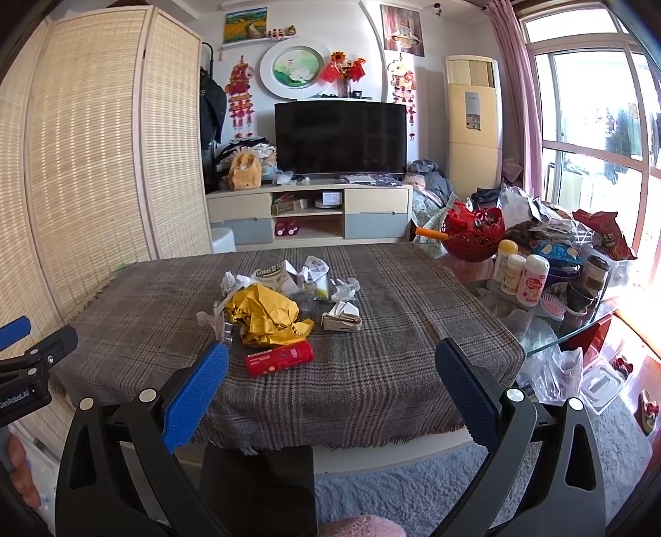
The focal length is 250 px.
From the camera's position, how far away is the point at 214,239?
54.30 inches

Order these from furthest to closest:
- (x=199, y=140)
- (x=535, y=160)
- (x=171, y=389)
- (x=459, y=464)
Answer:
(x=535, y=160)
(x=199, y=140)
(x=459, y=464)
(x=171, y=389)

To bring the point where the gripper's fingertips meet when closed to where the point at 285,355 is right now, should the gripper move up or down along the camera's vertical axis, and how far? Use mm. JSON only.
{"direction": "down", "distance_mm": 73}

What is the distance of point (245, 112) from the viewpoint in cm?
177.5

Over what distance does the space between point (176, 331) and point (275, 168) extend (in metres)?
1.696

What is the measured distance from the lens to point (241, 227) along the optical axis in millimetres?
1681

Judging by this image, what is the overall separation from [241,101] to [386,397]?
231.3 cm

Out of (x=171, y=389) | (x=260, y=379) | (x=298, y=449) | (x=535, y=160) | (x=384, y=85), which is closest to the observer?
(x=171, y=389)

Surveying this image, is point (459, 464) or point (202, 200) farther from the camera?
point (202, 200)

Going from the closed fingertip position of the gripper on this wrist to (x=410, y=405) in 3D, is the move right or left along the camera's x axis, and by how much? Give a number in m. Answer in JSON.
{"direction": "right", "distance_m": 0.111}

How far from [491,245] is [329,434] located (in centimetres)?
57.8

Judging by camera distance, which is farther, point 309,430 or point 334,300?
point 334,300

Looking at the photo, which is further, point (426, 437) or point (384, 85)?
point (384, 85)

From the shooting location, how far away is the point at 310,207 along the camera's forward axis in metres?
1.802

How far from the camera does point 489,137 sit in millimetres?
1462

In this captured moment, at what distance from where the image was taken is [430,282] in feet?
1.764

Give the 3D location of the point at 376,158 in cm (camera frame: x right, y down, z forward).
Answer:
(38.4, -91.9, 190.3)

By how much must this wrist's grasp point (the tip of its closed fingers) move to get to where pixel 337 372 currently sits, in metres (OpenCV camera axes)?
(0.009, 0.096, 0.190)

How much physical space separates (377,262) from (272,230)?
4.067 feet

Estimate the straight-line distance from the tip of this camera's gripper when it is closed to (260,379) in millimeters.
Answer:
228

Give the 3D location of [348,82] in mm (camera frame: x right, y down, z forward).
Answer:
(158, -1586, 1704)

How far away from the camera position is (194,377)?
8.0 cm

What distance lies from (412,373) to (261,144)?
6.235ft

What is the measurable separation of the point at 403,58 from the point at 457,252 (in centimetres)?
212.3

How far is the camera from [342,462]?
0.457m

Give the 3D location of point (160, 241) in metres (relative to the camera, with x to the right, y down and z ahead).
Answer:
(-0.671, -0.120, 0.844)

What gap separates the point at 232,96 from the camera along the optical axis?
66.64 inches
